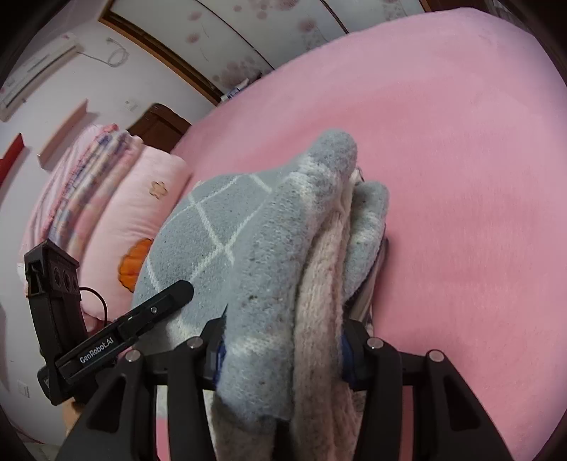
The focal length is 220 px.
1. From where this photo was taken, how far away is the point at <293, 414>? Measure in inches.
Around 2.5 in
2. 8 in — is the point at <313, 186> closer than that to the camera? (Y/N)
Y
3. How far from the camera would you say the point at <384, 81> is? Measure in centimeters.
Around 32.2 cm
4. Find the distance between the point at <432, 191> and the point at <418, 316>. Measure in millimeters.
Around 129 mm
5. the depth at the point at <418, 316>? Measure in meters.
Around 0.151 m
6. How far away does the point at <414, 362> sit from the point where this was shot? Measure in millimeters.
Around 62 mm
